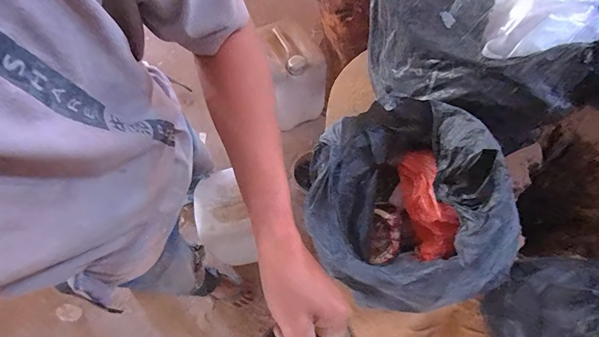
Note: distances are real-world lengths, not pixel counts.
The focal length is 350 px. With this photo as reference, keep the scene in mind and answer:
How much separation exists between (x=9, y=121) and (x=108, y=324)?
4.091 ft

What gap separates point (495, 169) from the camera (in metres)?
0.427

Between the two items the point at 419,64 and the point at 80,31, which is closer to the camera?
the point at 80,31

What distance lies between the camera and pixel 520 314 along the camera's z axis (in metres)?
0.516

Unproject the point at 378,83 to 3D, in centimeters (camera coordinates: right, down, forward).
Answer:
(15.4, -16.5, 67.1)

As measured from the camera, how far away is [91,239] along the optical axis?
1.129 ft

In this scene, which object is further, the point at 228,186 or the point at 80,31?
the point at 228,186

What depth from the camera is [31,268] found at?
28.7 centimetres

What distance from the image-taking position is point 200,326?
1224mm

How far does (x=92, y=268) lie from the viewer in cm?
46.0

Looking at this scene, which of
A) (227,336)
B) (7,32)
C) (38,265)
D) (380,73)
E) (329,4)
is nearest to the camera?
(7,32)

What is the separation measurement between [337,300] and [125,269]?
1.188 feet

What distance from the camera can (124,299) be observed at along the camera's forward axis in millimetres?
1234

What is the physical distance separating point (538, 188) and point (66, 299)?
1.460 metres

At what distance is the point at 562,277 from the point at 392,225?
25.3 centimetres

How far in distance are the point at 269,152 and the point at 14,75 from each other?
0.641 feet

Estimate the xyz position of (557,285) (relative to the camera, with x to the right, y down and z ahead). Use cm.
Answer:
(36.5, 16.6, 49.0)

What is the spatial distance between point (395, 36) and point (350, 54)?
2.269ft

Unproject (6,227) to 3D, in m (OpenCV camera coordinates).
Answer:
(-0.212, 0.043, 0.251)

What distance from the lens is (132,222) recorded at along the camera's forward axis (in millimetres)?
401

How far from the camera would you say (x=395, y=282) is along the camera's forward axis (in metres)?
0.432

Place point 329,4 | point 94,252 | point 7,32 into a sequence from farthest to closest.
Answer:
1. point 329,4
2. point 94,252
3. point 7,32

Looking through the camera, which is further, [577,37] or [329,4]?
[329,4]
